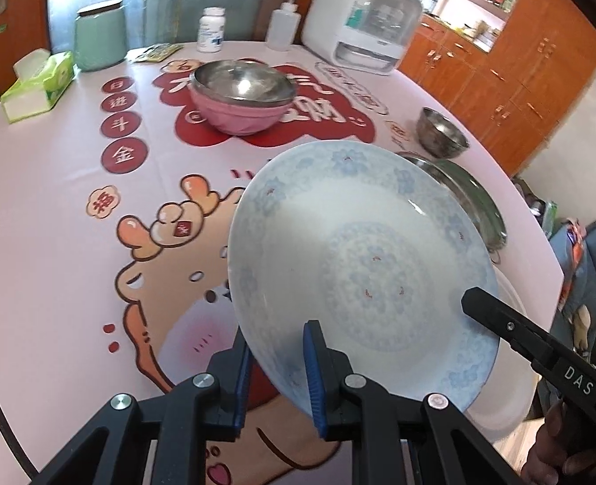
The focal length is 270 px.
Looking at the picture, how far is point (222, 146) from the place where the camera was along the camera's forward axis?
0.29 metres

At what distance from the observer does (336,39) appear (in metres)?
0.49

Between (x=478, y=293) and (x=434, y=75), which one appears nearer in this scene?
(x=478, y=293)

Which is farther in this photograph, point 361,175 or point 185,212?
point 185,212

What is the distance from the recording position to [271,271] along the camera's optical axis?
0.13 m

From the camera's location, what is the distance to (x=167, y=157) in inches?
10.12

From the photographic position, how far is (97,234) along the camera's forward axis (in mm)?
189

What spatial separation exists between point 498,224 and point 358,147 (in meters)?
0.38

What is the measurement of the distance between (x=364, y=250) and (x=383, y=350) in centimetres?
6.0

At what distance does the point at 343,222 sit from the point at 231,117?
6.97 inches

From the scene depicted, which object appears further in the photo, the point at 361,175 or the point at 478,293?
the point at 361,175

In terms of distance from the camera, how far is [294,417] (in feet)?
0.54

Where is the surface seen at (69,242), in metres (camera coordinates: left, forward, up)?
(0.197, 0.175, 0.004)

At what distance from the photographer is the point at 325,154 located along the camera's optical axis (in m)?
0.17

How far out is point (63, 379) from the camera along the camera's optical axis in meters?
0.12

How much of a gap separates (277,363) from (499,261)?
418 mm

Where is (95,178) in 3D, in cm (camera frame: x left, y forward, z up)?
(20.5, 21.6, 7.0)

